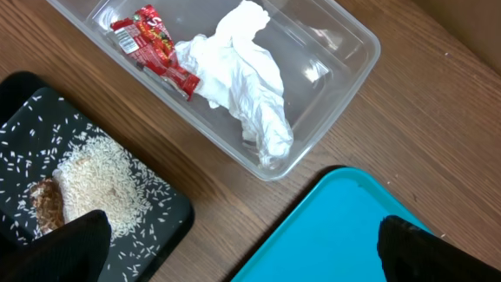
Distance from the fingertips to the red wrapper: 0.322 m.
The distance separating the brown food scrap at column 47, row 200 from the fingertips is 0.328 m.
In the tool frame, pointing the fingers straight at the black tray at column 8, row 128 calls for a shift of 0.295 m left and 0.082 m down.
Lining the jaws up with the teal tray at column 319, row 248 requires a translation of 0.095 m right and 0.230 m down.
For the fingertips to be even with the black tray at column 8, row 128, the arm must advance 0.238 m.
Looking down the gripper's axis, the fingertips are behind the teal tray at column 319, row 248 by 0.187 m.
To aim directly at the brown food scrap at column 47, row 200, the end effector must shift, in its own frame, down.
